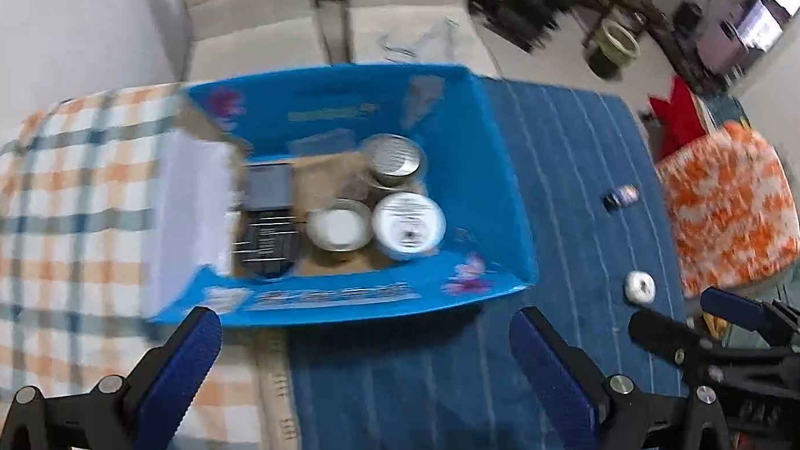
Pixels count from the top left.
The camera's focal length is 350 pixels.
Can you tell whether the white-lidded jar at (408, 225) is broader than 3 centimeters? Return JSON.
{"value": true}
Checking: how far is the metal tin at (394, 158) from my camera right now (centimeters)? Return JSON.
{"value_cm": 36.9}
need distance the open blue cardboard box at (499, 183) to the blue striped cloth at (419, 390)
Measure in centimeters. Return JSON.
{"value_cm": 22.9}
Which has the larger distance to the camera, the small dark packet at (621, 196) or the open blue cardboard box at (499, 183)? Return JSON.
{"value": "small dark packet"}
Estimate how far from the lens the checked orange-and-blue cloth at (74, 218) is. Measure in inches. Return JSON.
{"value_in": 15.2}
